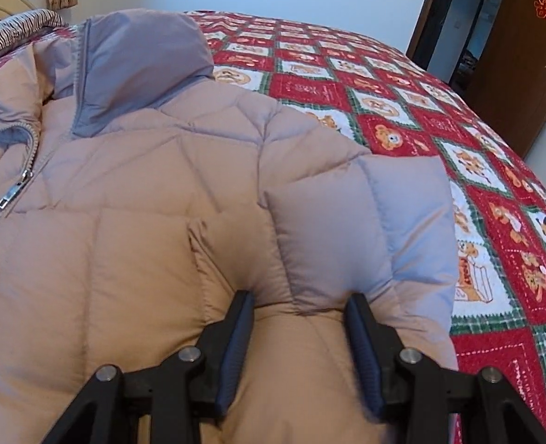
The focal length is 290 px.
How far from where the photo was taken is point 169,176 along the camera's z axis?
0.146 metres

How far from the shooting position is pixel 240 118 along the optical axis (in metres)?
0.199

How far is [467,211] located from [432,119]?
0.203 meters

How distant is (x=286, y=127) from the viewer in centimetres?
20.0

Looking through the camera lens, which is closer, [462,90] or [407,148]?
[407,148]

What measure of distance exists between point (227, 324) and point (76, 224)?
86 mm

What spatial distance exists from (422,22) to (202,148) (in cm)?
228.4

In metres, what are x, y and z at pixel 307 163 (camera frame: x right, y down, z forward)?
(0.021, -0.036, 0.172)

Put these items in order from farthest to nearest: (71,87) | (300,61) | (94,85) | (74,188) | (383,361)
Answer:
(300,61)
(71,87)
(94,85)
(74,188)
(383,361)

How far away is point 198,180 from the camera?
5.88 inches

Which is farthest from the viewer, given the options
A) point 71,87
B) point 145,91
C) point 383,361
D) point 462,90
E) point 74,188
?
point 462,90

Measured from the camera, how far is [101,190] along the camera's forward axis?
0.432 ft

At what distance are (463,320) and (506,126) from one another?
2.284 m

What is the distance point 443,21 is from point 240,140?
4.090 metres

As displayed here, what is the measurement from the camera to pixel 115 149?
161 millimetres

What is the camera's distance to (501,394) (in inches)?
1.83

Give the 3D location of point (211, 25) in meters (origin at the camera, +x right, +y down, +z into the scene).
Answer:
(-0.181, -0.547, 0.646)

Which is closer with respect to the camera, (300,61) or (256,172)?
(256,172)

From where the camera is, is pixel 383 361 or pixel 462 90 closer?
pixel 383 361

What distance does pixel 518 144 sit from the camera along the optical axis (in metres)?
1.416

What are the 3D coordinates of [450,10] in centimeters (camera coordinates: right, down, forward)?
(222.7, -280.8, 238.9)

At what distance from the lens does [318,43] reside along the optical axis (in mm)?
586

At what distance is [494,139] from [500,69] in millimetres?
2112
